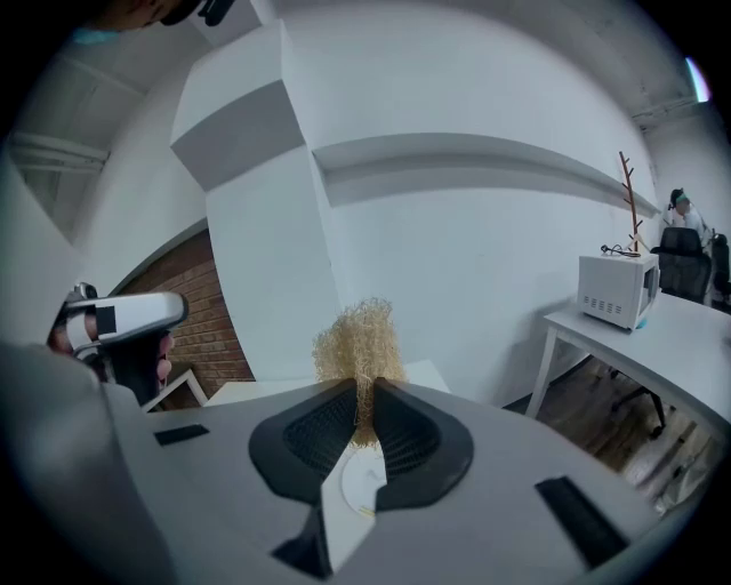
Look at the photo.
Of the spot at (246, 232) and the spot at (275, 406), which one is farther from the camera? The spot at (246, 232).
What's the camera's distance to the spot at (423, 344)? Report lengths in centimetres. 65.5 cm.
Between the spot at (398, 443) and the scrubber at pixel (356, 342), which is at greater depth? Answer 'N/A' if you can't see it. The scrubber at pixel (356, 342).
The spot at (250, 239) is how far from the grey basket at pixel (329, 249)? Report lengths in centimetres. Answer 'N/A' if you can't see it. N/A
